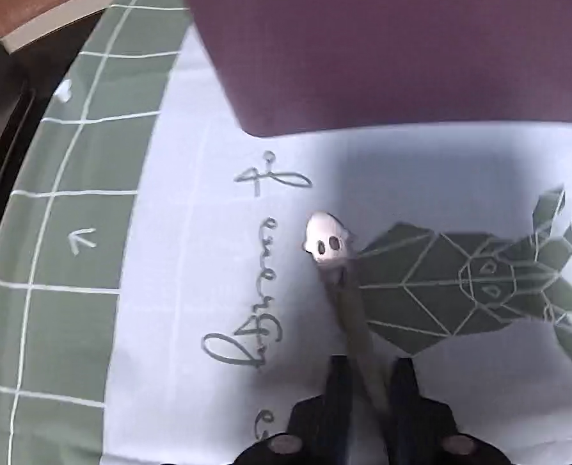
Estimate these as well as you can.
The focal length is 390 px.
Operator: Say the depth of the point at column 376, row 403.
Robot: I'd estimate 11.7 cm.
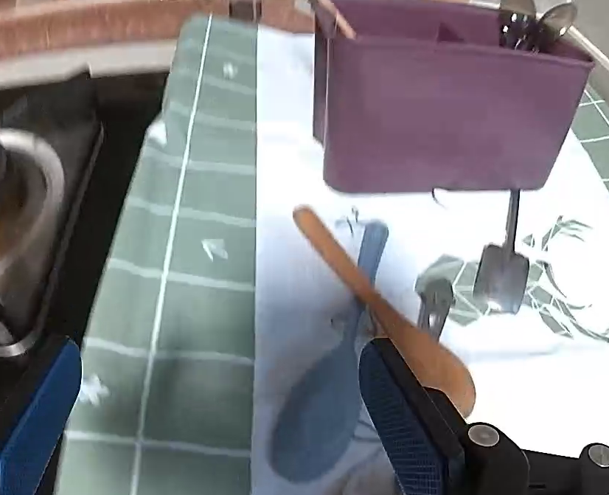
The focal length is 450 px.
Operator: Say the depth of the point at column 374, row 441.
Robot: I'd estimate 19.6 cm.
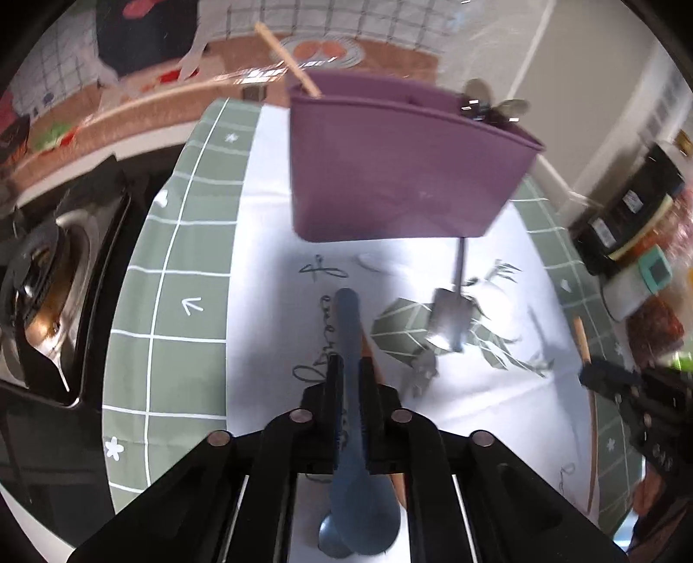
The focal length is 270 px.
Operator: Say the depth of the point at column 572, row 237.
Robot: I'd estimate 27.6 cm.
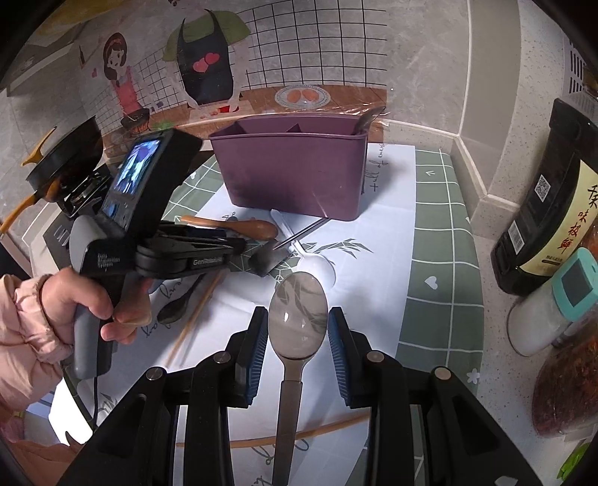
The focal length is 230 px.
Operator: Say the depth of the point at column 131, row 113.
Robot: I'd estimate 52.5 cm.
